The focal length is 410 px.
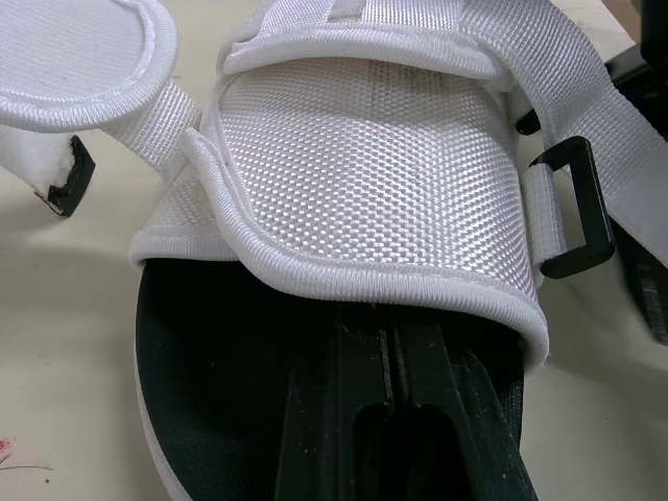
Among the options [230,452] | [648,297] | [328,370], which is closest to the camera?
[328,370]

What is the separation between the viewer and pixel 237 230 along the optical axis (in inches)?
2.80

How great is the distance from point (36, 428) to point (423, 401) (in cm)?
9.4

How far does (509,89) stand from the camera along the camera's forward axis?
0.10 metres

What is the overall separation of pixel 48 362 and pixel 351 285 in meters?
0.09

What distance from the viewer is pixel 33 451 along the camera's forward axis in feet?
0.30

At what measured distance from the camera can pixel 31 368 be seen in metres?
0.10

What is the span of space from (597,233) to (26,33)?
0.13 meters

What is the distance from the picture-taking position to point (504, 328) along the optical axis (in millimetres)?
76

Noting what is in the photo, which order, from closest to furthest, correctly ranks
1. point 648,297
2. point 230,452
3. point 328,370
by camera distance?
point 328,370 < point 230,452 < point 648,297

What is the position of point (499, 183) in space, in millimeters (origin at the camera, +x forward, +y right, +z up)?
(85, 34, 14)

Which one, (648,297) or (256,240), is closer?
(256,240)

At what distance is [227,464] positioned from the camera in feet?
0.26

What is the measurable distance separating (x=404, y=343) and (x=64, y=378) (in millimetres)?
90

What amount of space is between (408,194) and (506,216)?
0.02 m

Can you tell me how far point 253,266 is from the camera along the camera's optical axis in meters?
0.07

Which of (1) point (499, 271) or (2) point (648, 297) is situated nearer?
(1) point (499, 271)

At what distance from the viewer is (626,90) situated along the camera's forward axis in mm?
119

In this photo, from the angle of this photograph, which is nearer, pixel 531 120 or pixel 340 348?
pixel 340 348

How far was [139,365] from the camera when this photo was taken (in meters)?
0.09

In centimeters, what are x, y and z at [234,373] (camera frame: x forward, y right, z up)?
(8.7, -2.1, -2.6)

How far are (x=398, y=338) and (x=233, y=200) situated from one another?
0.126ft

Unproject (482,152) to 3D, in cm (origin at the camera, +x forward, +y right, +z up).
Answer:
(8.6, 3.1, 2.0)
